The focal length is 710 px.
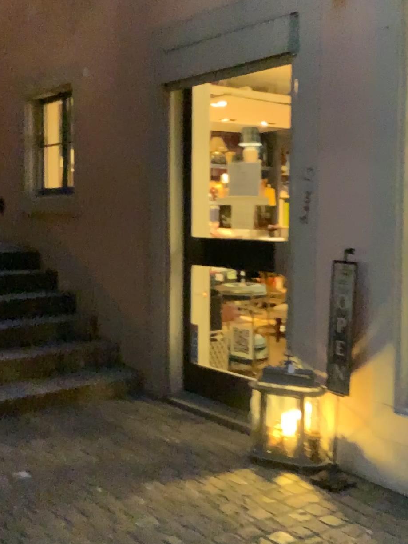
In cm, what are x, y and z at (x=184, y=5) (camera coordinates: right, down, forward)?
(-12, -174, 457)

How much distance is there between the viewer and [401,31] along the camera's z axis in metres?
3.32

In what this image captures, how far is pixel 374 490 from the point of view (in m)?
3.47

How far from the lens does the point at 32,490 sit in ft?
10.8

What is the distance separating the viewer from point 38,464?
3.65m

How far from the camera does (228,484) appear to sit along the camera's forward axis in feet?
11.2

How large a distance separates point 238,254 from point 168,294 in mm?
634

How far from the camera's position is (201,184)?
4659 mm

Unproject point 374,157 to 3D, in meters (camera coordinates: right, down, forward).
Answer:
(0.84, -0.56, 3.48)

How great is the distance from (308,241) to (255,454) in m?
1.17

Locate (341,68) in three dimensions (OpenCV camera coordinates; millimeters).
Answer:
(699, -1036, 3596)

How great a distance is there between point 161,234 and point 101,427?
1.35m

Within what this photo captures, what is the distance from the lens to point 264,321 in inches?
173

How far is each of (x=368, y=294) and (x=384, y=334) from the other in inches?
8.3

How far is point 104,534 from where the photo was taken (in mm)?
2890

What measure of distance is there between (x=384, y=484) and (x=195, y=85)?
2.58 meters

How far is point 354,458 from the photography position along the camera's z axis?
12.0 feet
